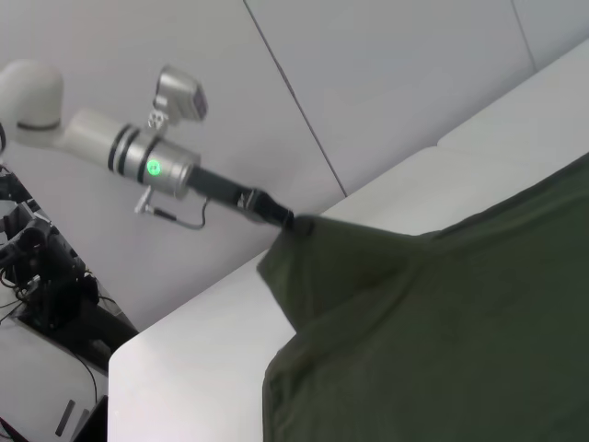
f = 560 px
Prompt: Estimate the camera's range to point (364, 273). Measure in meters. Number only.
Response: 0.605

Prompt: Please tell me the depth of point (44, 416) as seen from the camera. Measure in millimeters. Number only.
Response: 1664

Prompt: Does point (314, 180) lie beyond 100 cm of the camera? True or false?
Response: false

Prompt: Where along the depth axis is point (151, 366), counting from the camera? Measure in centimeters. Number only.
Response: 70.8

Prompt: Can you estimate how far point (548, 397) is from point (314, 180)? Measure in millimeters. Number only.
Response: 541

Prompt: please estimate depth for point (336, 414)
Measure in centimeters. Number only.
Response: 46.5

